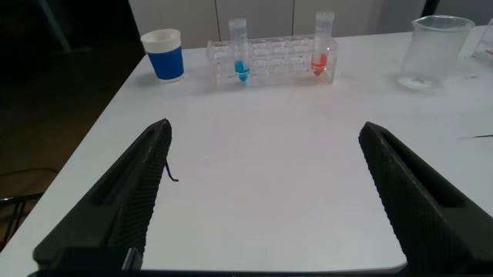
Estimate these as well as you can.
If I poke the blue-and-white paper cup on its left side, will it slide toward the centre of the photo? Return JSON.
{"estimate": "yes"}
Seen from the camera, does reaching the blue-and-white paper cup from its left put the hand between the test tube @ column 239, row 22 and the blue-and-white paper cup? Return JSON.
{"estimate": "no"}
